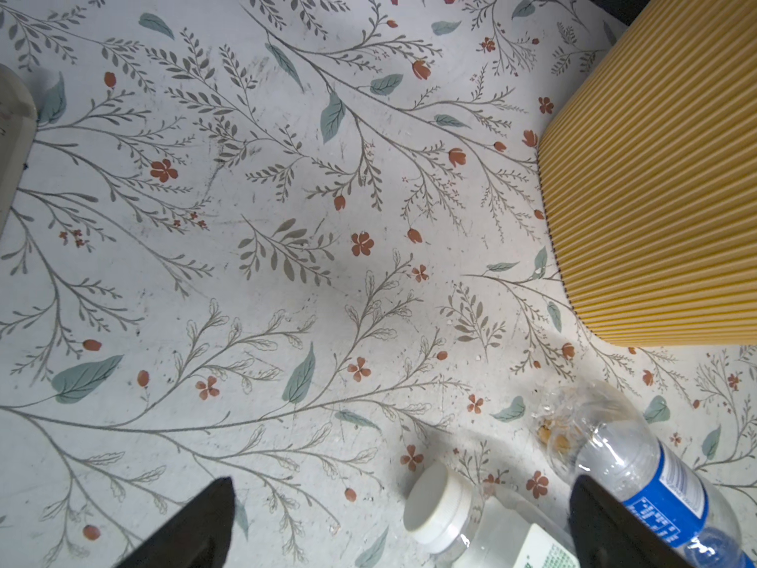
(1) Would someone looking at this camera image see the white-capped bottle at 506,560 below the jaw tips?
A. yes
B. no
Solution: A. yes
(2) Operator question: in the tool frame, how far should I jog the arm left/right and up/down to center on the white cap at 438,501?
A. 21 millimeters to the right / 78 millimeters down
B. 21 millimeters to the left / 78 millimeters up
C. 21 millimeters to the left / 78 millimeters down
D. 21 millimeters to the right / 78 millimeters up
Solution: A. 21 millimeters to the right / 78 millimeters down
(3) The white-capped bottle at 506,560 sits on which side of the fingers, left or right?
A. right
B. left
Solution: A. right
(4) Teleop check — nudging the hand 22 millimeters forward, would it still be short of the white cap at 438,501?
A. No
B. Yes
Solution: B. Yes
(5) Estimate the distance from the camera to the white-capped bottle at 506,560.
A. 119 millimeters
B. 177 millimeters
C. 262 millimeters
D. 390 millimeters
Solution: B. 177 millimeters
